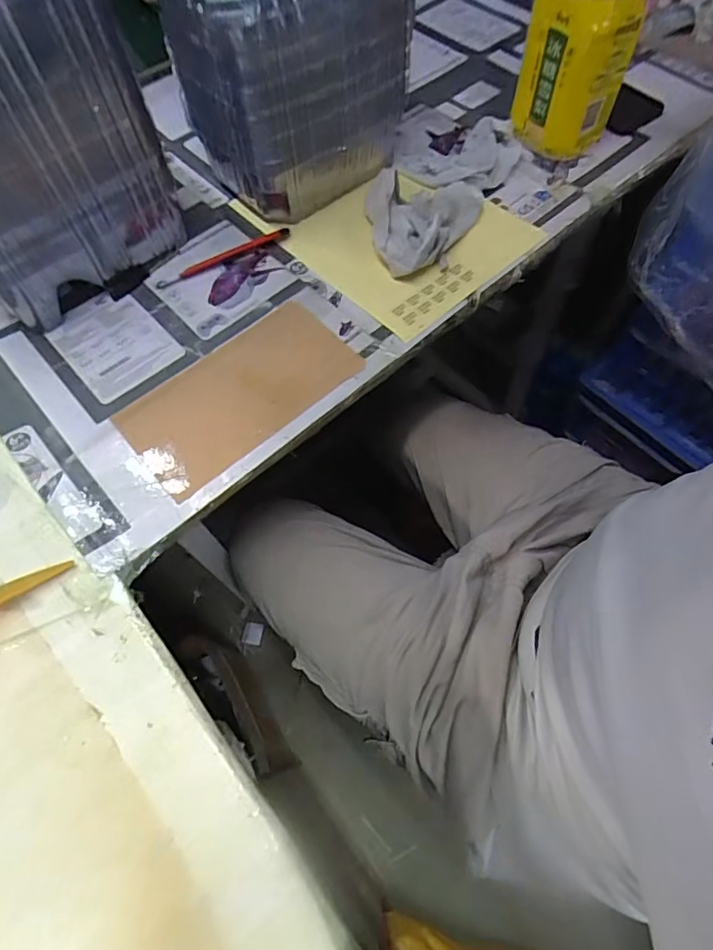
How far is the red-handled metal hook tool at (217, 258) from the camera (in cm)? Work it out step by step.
Opposite edges: (156, 285), (290, 231)
Real size parallel to the image plane: about 15.0 cm
Size in pixels = sqrt((290 - 156)^2 + (285 - 231)^2) = 144 px
Focal length: about 520 px
Distance from the camera = focal length * real size / size in pixels = 520 * 15.0 / 144 = 54.2 cm
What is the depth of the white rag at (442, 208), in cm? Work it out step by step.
Opposite edges: (492, 118), (387, 269)
Real size parallel to the image plane: about 20.1 cm
Size in pixels = sqrt((492 - 387)^2 + (269 - 118)^2) = 184 px
Distance from the camera = focal length * real size / size in pixels = 520 * 20.1 / 184 = 56.8 cm
